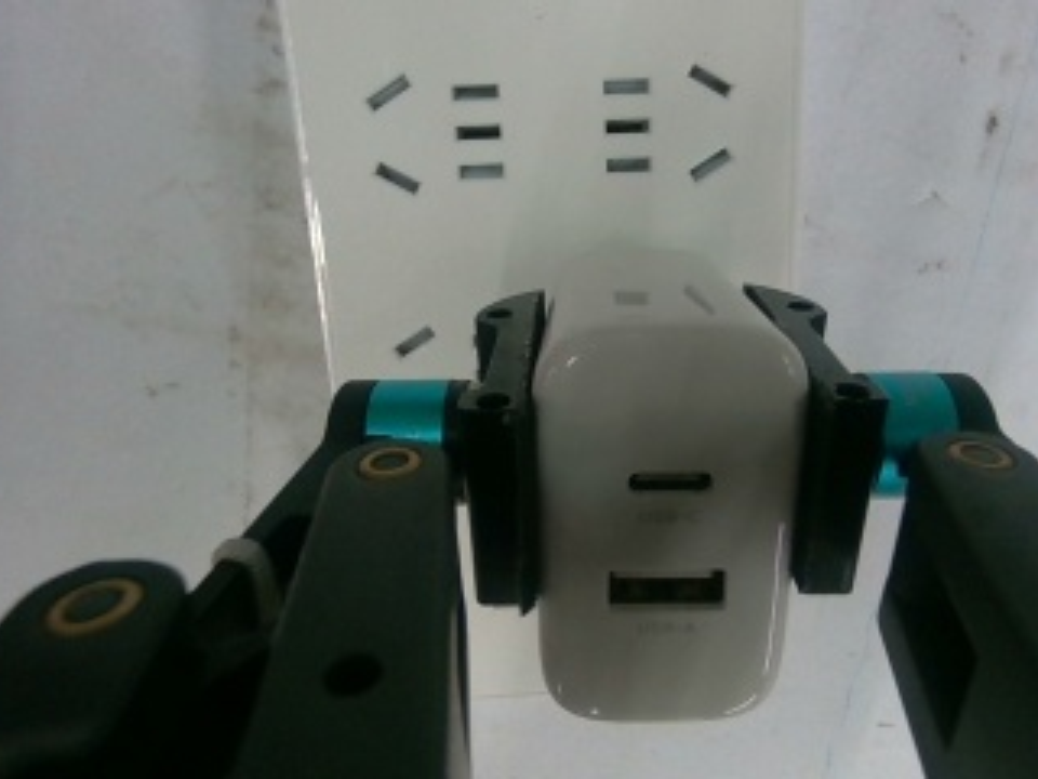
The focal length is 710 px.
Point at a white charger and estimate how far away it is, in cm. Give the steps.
Position in the image: (669, 374)
Endpoints: (543, 485), (796, 485)
Apparent span = 796 - 543 = 253 px
Actual span ~ 3.2 cm
Depth = focal length * actual span / apparent span = 710 * 3.2 / 253 = 9.0 cm
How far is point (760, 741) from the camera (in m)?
0.192
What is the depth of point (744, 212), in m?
0.123
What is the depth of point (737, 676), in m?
0.097
